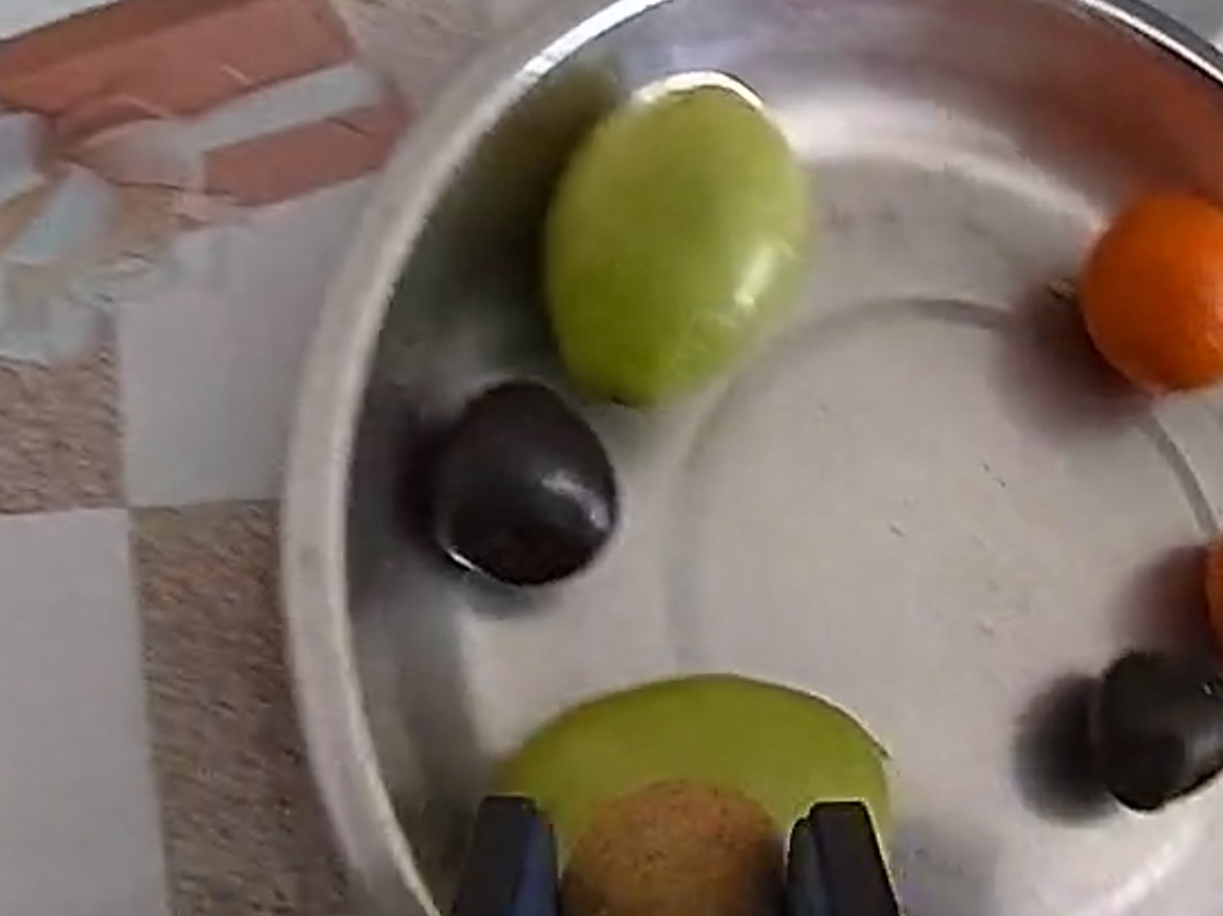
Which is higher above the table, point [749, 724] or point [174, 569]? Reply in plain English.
Of point [749, 724] and point [174, 569], point [749, 724] is higher.

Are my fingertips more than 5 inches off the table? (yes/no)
no

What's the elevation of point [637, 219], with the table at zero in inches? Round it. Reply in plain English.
Measured up from the table, point [637, 219] is at 1 inch.

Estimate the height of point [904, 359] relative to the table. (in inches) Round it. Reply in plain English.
Measured up from the table, point [904, 359] is at 0 inches.

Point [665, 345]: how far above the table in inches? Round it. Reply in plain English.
Point [665, 345] is 1 inch above the table.

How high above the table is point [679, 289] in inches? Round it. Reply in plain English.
Relative to the table, the height of point [679, 289] is 1 inch.

